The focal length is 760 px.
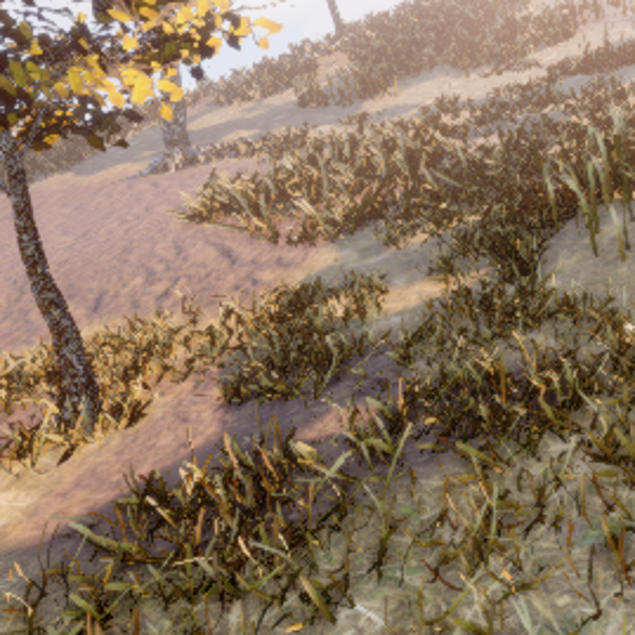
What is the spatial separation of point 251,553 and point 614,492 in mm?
2009

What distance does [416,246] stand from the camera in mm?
10480

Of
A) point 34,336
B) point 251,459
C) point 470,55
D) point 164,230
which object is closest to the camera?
point 251,459

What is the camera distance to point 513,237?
330 inches

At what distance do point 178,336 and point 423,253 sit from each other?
10.9 feet

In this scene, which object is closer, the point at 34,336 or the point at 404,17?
the point at 34,336

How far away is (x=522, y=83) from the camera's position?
841 inches

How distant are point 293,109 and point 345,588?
2705cm

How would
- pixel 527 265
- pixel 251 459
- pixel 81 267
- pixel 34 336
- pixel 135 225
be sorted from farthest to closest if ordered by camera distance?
pixel 135 225 → pixel 81 267 → pixel 34 336 → pixel 527 265 → pixel 251 459

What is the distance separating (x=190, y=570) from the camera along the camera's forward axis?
443cm

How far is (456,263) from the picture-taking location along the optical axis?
867 cm

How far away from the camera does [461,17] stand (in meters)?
32.6

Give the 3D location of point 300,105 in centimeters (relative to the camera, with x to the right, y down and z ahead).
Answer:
(-62, -835, 2913)

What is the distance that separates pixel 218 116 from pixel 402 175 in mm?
19600

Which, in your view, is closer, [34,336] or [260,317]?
[260,317]

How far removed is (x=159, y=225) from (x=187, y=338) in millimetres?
7469

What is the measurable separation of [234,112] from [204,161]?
964 centimetres

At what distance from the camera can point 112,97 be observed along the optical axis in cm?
757

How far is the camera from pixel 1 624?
4894mm

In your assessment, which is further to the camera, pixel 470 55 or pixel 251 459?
pixel 470 55

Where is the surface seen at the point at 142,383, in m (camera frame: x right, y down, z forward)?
(-1.74, 0.60, 8.69)

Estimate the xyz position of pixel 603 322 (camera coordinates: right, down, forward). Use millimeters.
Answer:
(2337, 42, 5980)

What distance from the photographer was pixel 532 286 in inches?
292
